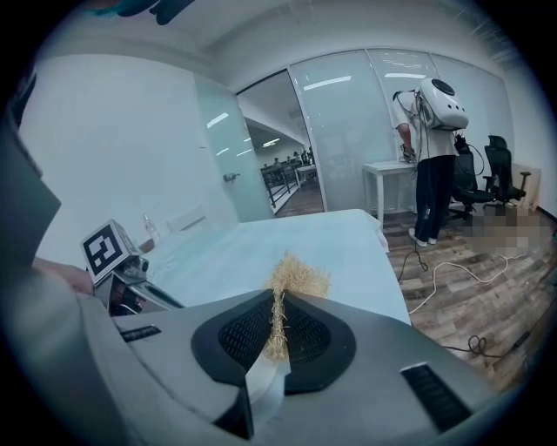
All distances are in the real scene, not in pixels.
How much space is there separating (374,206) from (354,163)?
0.621 meters

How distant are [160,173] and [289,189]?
325.1cm

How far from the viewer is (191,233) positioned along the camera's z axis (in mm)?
607

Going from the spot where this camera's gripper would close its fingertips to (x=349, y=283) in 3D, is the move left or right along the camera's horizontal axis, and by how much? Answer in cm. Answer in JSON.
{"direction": "right", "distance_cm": 10.7}

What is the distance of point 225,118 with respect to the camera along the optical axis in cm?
130.2

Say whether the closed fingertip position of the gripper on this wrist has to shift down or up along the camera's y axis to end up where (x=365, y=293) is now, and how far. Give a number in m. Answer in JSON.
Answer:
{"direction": "down", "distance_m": 0.038}

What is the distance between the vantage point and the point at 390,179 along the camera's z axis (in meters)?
1.319

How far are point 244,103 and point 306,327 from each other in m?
2.906

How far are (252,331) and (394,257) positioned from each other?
4.563 ft

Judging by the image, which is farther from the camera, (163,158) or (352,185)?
(352,185)

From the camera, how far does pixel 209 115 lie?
108.9 cm

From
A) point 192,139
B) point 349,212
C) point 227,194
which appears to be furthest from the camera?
point 227,194

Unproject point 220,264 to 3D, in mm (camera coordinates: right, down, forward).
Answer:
(-139, 98, 294)

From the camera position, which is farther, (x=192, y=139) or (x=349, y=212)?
(x=192, y=139)

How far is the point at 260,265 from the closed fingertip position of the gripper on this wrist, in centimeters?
15.6

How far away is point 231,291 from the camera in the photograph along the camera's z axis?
0.695 feet

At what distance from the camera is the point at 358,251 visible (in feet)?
0.688

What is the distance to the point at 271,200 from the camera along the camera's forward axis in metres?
2.841

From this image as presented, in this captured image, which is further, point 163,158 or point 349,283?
point 163,158

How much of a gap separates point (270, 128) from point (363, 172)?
2.449 m

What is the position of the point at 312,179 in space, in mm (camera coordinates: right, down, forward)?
(1283, -1668, 4770)

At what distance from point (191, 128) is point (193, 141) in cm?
13.9

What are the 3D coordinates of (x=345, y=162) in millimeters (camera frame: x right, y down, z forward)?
(847, -768, 1452)

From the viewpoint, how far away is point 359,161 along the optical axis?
1389 millimetres

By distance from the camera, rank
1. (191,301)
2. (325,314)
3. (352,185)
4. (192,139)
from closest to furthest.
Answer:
(325,314)
(191,301)
(192,139)
(352,185)

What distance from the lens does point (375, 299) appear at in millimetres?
127

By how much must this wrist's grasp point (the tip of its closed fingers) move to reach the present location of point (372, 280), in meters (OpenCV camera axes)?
(0.138, 0.025, 0.045)
